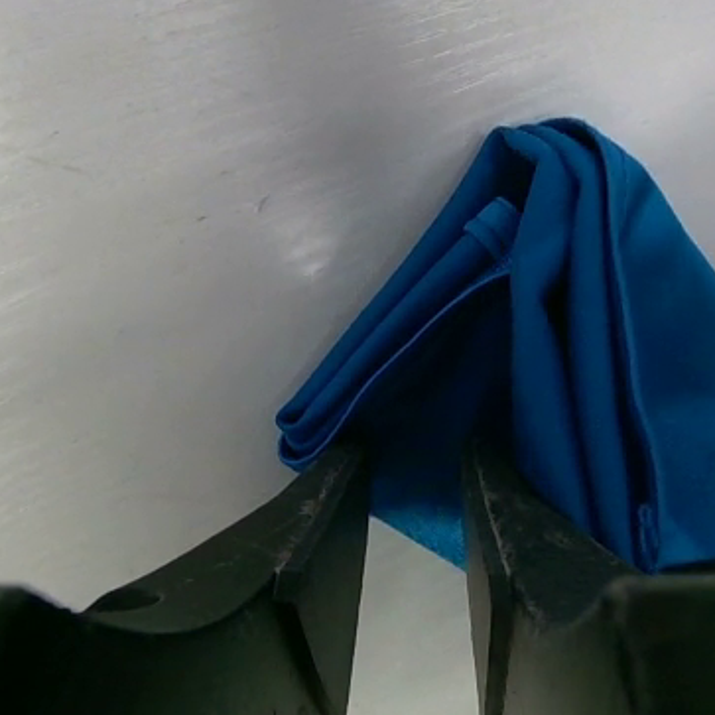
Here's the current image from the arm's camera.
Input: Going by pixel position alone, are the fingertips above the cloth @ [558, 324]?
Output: No.
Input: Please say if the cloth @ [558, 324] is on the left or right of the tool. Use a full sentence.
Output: Relative to the gripper, the cloth @ [558, 324] is on the right.
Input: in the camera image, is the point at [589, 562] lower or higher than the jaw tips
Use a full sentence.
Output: The point at [589, 562] is lower in the camera image.
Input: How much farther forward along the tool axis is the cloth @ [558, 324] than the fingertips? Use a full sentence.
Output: Ignoring sideways offset, the cloth @ [558, 324] is ahead of the fingertips along the gripper's axis by 0.9 centimeters.
